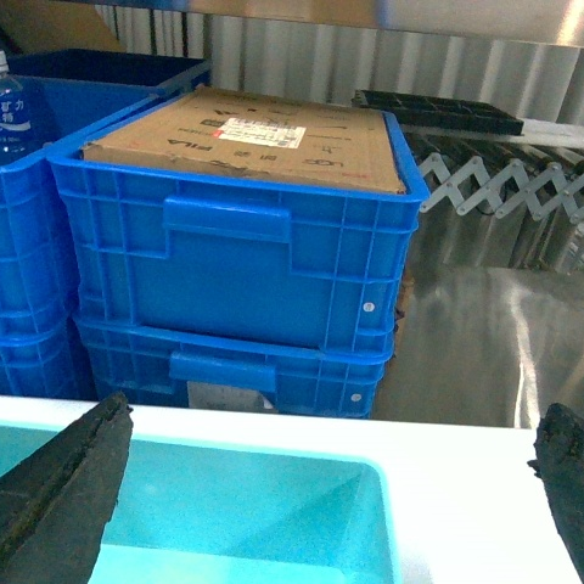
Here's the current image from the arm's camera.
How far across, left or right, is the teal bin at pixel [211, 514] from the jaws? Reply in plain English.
Measured left/right from the fingertips, the teal bin at pixel [211, 514] sits 61 millimeters left.

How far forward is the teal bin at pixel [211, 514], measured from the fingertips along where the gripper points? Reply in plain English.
The along-axis distance from the fingertips to the teal bin at pixel [211, 514] works out to 125 millimeters.

